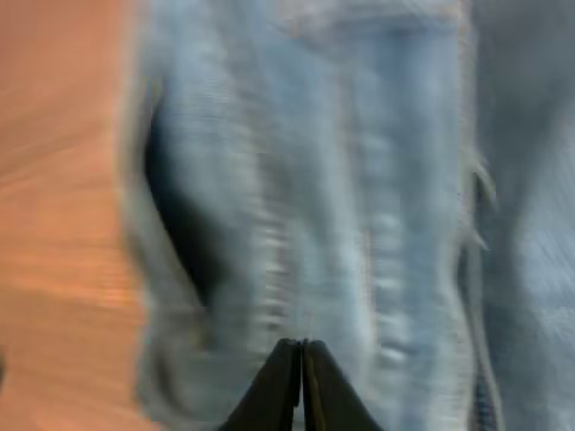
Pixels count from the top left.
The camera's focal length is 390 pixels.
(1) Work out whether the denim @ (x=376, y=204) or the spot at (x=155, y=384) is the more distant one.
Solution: That would be the spot at (x=155, y=384).
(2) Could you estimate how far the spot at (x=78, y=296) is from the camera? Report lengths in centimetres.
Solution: 35.4cm.
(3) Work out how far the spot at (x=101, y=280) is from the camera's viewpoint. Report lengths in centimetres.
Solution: 33.3cm.
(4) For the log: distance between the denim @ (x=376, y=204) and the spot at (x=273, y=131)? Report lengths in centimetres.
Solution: It's about 7.6cm.
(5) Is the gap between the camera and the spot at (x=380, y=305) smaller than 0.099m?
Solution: nope
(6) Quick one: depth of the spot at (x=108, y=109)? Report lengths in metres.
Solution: The spot at (x=108, y=109) sits about 0.325m away.
